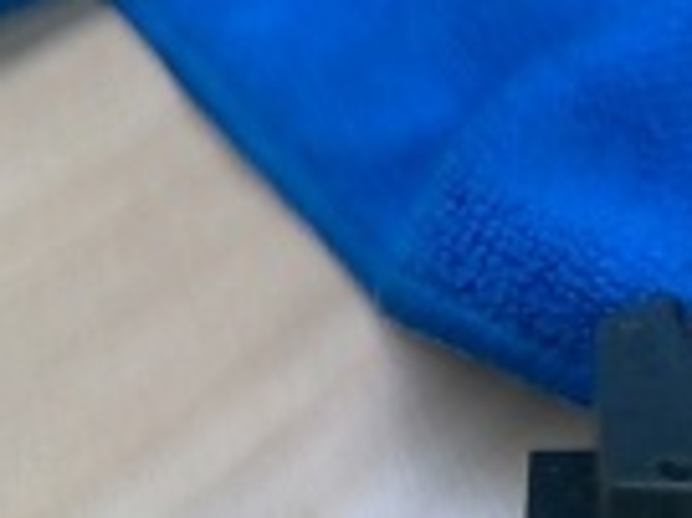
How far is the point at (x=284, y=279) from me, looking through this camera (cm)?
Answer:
approximately 15.2 cm
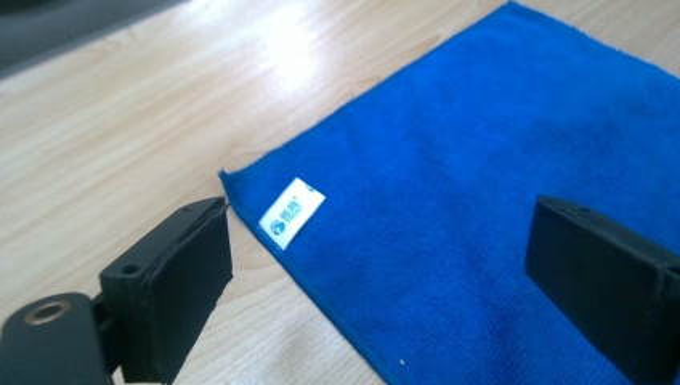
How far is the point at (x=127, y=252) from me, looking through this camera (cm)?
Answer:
approximately 6.8 cm
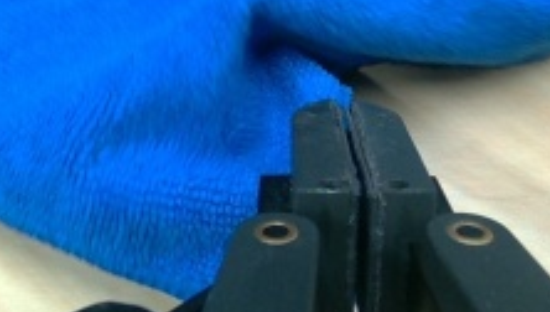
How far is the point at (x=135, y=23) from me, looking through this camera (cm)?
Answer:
approximately 16.1 cm
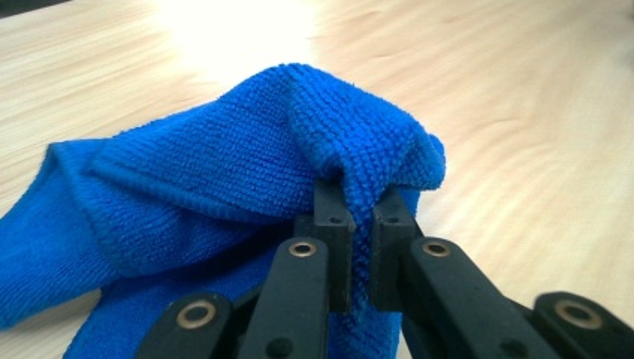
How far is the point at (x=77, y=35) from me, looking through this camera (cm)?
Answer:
approximately 26.0 cm
